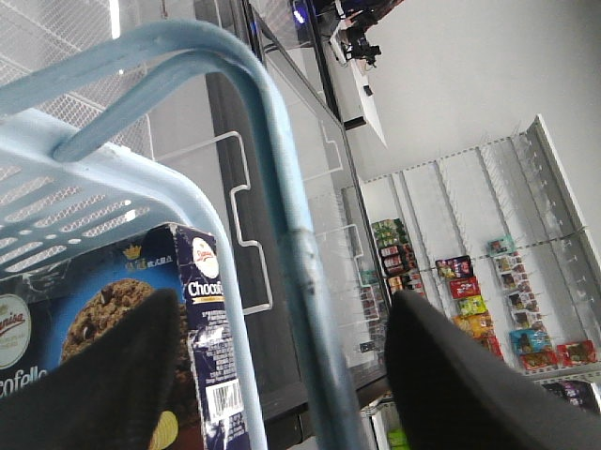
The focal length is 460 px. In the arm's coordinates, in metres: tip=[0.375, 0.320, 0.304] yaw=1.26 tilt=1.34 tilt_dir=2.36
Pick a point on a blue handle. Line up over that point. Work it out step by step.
Blue handle: at (218, 52)
Where the gripper would land: (65, 369)
Gap right in the picture ≈ -0.045 m (measured in the arm's xy plane; from this camera angle, the point appears right of the landing spot)
Gap up in the picture ≈ 0.059 m
Picture right, in the arm's axes = (cos(yaw), sin(yaw)) = (cos(1.26), sin(1.26)) = (0.306, 0.952)
Picture up, in the arm's axes = (-sin(yaw), cos(yaw)) = (-0.952, 0.306)
Move = gap right × picture right + gap up × picture up = -0.045 × (0.306, 0.952) + 0.059 × (-0.952, 0.306) = (-0.070, -0.025) m
Target = tip + move = (0.375, 0.320) + (-0.070, -0.025) = (0.305, 0.295) m
Distance to move = √((-0.070)² + (-0.025)²) = 0.074 m
Lined up to begin with (within 0.02 m)? 0.074 ≥ 0.02, so no
